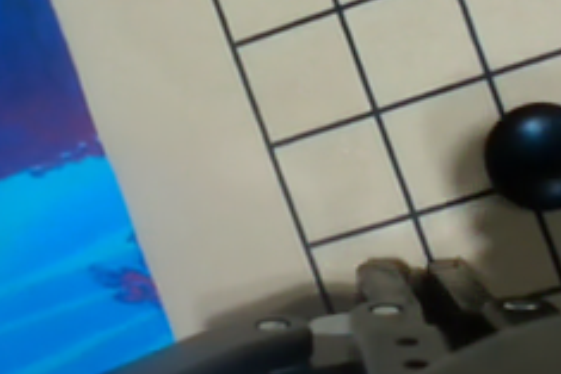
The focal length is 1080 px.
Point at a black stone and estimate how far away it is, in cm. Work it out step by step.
Position in the image: (543, 156)
Opposite edges: (543, 103), (543, 210)
Apparent span = 210 − 103 = 107 px
True span ≈ 2.1 cm
Distance = focal length × true span ÷ apparent span = 1080 × 2.1 ÷ 107 = 21.2 cm
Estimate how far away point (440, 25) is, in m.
0.217
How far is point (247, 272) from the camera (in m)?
0.231
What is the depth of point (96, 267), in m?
0.238
